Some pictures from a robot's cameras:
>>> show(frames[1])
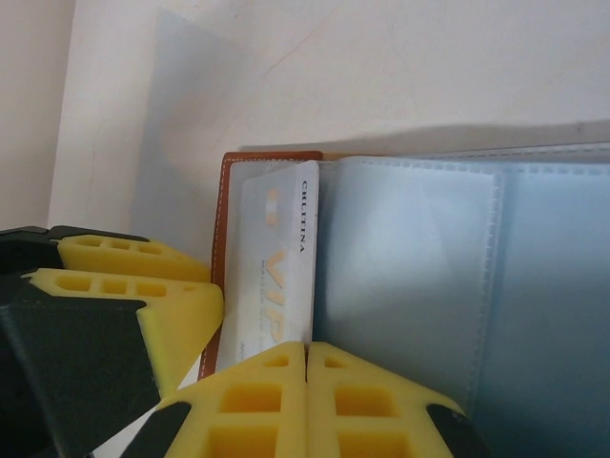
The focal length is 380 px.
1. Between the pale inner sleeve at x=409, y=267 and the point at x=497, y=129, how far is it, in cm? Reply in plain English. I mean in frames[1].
My estimate is 3.6 cm.
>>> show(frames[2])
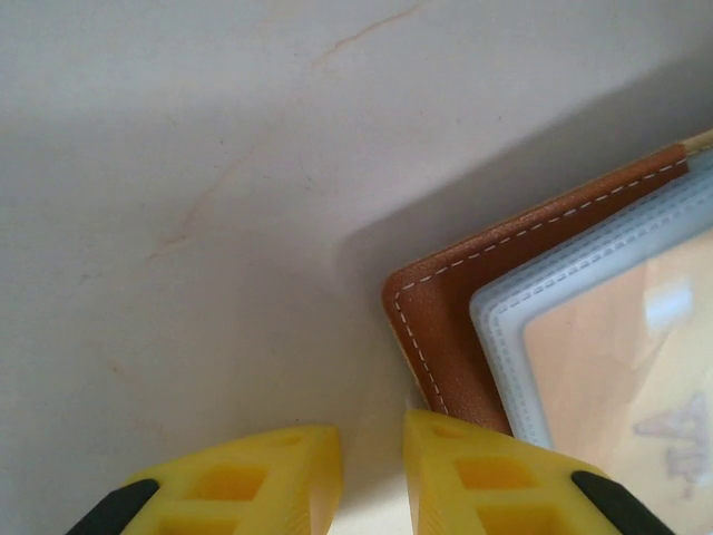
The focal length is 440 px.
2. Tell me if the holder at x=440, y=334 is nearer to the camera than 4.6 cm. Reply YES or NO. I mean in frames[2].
NO.
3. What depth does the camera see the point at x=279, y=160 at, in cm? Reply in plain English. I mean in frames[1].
Maybe 13.0 cm.
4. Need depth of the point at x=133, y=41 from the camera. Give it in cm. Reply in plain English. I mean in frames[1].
Roughly 28.2 cm from the viewpoint.
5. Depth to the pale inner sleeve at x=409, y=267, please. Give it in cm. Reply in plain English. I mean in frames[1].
Roughly 8.8 cm.
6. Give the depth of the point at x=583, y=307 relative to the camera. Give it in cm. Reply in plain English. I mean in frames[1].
6.4 cm from the camera.
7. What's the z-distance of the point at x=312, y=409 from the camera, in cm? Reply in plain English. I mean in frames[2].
Roughly 8.2 cm from the viewpoint.
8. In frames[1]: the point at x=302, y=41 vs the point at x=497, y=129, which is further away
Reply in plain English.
It would be the point at x=302, y=41.
